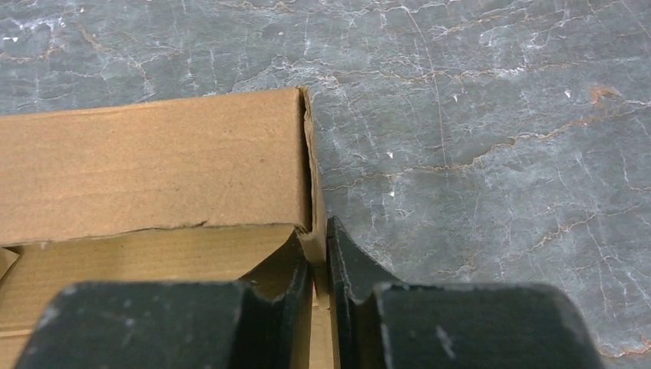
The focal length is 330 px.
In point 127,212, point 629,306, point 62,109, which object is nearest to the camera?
point 127,212

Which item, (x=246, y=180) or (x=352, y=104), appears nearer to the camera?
(x=246, y=180)

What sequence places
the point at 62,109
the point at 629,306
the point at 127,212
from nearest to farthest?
the point at 127,212 → the point at 629,306 → the point at 62,109

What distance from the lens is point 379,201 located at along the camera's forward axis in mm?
193

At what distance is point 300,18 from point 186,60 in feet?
0.265

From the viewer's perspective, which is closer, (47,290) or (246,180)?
(246,180)

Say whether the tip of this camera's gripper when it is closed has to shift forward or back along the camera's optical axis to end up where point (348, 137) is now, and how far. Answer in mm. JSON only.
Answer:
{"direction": "forward", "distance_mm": 53}

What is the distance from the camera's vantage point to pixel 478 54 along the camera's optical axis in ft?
0.711

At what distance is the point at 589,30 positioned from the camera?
0.222 meters

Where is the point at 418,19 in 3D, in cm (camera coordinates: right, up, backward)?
(6.4, 11.2, -22.3)

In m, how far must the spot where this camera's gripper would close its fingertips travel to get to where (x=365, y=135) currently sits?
0.076

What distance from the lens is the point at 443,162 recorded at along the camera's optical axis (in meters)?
0.199

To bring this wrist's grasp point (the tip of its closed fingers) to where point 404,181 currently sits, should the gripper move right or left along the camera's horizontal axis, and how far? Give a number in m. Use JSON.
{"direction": "right", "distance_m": 0.049}

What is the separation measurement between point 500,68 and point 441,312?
0.747 feet

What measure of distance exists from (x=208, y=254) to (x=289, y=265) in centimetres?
10.9

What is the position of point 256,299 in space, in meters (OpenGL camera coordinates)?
(-0.007, -0.012, -0.034)

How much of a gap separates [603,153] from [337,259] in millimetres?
202

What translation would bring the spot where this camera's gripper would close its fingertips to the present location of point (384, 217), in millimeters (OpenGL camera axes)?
(36, -1, -41)

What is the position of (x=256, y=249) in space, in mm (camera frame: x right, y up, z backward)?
(-37, -35, -182)

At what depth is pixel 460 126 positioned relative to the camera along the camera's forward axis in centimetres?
20.4

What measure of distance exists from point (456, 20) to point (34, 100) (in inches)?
11.01

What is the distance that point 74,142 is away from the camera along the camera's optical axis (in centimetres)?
9.5

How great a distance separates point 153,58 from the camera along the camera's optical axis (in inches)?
8.48

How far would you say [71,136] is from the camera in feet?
0.315

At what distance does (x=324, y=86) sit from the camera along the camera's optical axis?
21.1 centimetres

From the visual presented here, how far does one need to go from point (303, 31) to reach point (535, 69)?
6.06 inches

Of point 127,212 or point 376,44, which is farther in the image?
point 376,44
